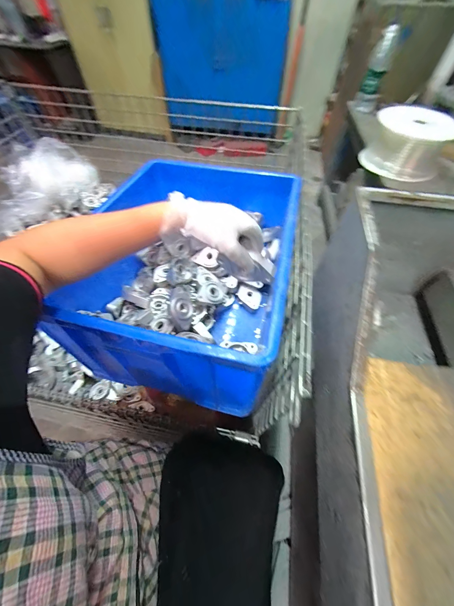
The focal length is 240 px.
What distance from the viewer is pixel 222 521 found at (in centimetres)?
47.6

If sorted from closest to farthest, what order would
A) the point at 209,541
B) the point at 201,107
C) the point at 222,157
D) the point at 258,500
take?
1. the point at 209,541
2. the point at 258,500
3. the point at 201,107
4. the point at 222,157

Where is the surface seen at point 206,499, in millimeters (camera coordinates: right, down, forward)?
(-42, 405, 499)

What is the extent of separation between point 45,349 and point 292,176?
1.173 m

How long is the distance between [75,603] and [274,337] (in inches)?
12.00

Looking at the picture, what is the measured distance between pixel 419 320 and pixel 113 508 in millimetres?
695

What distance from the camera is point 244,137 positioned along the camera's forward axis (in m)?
1.042

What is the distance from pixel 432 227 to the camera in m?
0.448

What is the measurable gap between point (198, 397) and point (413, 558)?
374 millimetres

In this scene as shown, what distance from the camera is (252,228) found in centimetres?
35.3

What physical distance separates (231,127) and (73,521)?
47.54 inches

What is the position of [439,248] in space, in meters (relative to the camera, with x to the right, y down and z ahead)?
(0.429, -0.109, 0.486)

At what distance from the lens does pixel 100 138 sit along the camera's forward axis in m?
1.045

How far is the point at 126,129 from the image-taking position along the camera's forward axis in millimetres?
1019

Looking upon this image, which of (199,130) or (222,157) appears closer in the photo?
(199,130)

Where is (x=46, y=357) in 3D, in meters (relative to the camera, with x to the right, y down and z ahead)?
(-0.742, 0.223, 0.991)

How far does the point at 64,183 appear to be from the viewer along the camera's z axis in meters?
1.073

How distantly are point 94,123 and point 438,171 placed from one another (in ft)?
4.638

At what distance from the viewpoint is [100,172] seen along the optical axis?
1.192 meters

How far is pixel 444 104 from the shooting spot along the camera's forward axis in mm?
1212

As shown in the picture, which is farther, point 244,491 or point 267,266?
point 244,491

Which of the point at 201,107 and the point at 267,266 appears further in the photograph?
the point at 201,107

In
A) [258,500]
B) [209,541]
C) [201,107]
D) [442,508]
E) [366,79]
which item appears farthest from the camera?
[366,79]
